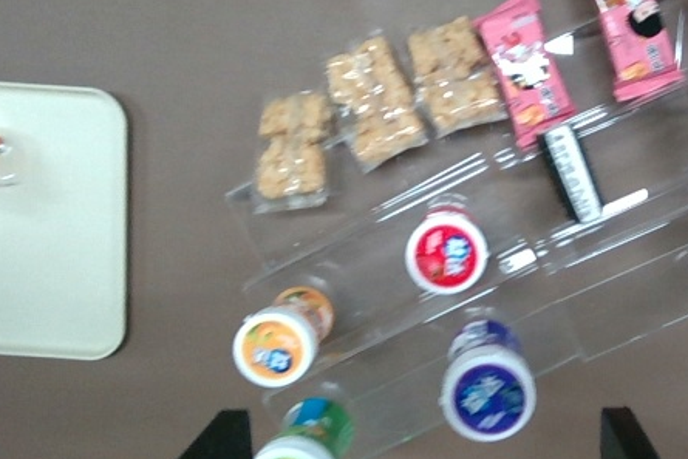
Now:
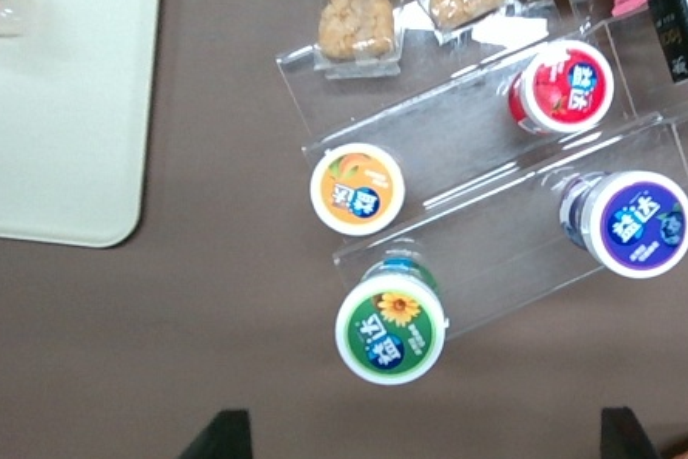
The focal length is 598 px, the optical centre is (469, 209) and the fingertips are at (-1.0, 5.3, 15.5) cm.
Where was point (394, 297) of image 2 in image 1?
out of view
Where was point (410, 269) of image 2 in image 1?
[311, 424]
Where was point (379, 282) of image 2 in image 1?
[278, 448]
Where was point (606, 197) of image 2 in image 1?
[456, 376]
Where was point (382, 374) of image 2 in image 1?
out of view
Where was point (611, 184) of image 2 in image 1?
[462, 365]
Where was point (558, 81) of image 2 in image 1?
[436, 252]
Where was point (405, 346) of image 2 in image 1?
out of view
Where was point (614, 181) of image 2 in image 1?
[464, 363]
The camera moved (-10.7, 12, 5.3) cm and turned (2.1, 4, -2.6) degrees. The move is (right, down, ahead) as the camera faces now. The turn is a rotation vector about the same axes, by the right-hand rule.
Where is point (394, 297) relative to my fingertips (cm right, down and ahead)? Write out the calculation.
Same point in image 1: out of view, so can't triangulate
Depth ≈ 29.6 cm
Right of the camera = (x − centre x) × depth ÷ focal length = (394 − 469) × 29.6 ÷ 598 = -3.7 cm
Down from the camera = (y − centre y) × depth ÷ focal length = (297 − 209) × 29.6 ÷ 598 = 4.4 cm
Offset = (right, down, depth) − fingertips = (-3.7, 4.4, 29.6) − (-1.0, 5.3, 15.5) = (-2.7, -0.9, 14.1) cm
Between the fingers? no
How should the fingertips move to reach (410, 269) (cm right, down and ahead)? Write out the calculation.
Same point in image 1: (311, 424)
Lens distortion: small
With the camera's turn undone = (311, 424) rotated by (-2.1, -4, 2.6) degrees = (252, 445)
Parallax in y = 445 − 269 = 176 px
Pixels from centre = 445 − 209 = 236 px
Depth = (focal length × move down − pixels from centre × move ahead) ÷ parallax = (598 × 12 − 236 × 5.3) ÷ 176 = (7176 − 1250.8) ÷ 176 = 5925.2 ÷ 176 = 33.7 cm
Right of the camera = (x − centre x) × depth ÷ focal length = (410 − 469) × 33.7 ÷ 598 = -3.3 cm
Down from the camera = (y − centre y) × depth ÷ focal length = (269 − 209) × 33.7 ÷ 598 = 3.4 cm
Offset = (right, down, depth) − fingertips = (-3.3, 3.4, 33.7) − (-1.0, 5.3, 15.5) = (-2.3, -1.9, 18.2) cm
Between the fingers? no
